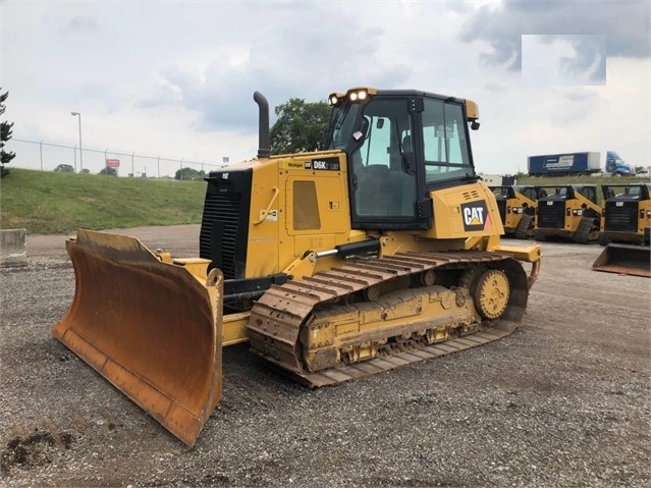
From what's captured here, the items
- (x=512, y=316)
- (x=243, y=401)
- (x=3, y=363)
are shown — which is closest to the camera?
(x=243, y=401)

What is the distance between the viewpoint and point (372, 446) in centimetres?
382

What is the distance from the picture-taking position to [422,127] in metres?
6.31

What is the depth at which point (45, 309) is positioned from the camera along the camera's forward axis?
7.91 m

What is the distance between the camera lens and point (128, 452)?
12.2 ft

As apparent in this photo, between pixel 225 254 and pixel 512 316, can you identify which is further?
pixel 512 316

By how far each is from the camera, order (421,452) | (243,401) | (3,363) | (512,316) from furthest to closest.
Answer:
(512,316) → (3,363) → (243,401) → (421,452)

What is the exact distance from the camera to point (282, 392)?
4.81m

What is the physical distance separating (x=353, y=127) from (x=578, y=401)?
360 cm

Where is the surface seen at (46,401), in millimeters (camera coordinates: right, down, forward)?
(-2376, 1344, 4566)

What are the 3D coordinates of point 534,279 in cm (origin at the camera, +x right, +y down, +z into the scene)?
(295, 50, 757)

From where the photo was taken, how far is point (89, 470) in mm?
3475

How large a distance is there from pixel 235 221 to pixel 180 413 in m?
2.16

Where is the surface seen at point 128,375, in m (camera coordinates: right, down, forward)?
(-1.80, 1.21, 4.92)

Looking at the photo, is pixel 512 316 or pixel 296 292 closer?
pixel 296 292

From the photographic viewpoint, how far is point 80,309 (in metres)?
6.32

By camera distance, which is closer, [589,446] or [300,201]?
[589,446]

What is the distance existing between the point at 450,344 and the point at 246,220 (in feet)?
9.07

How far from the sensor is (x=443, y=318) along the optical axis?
6.25 metres

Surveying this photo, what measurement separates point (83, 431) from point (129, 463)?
688 millimetres

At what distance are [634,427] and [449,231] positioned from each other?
9.47 ft

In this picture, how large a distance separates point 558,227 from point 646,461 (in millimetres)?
17381

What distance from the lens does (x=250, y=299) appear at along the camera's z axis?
546cm
